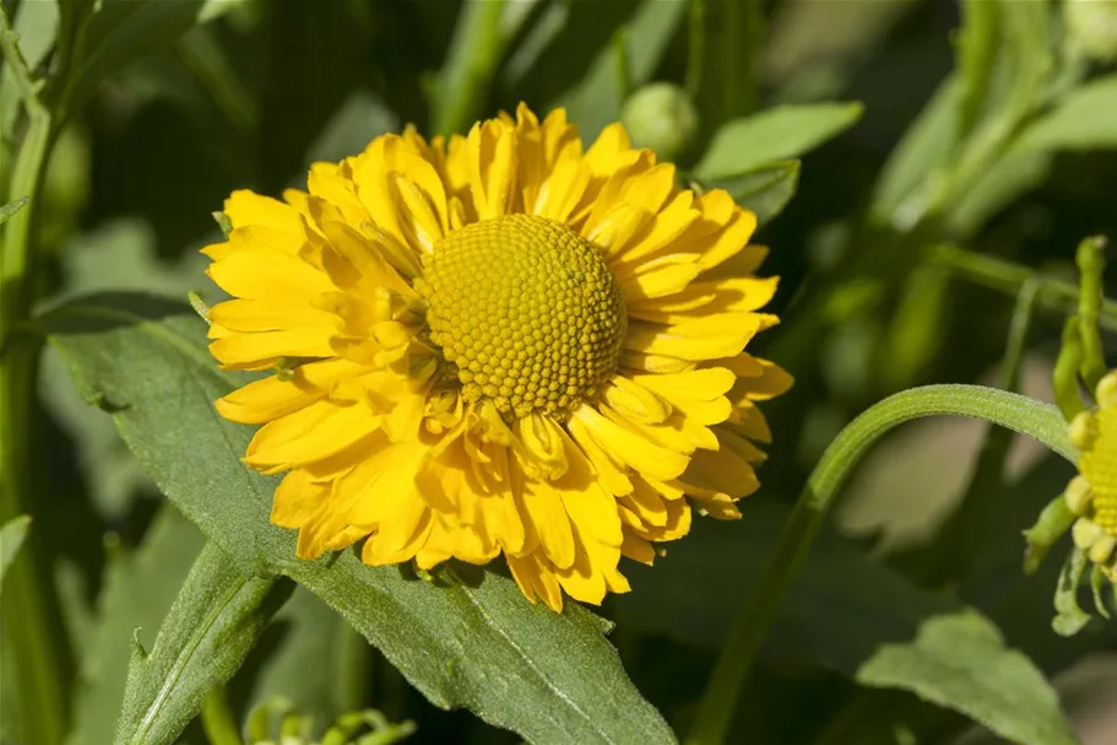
The actual distance between the domed flower center @ (525, 313) and pixel (374, 484) is close to 23 millimetres.
The actual distance between the serrated leaf @ (774, 136) and pixel (202, 111) is close to 97 millimetres.
The actual distance between pixel (684, 343) and pixel (157, 201) is close to 121 millimetres.
Of the domed flower center @ (525, 313) and the serrated leaf @ (774, 136), the one nearer the lens is the domed flower center.
Depth comparison of pixel (157, 201) and pixel (374, 484): the farther is pixel (157, 201).
Checking pixel (684, 343) against pixel (202, 111), the one with less depth is pixel (684, 343).
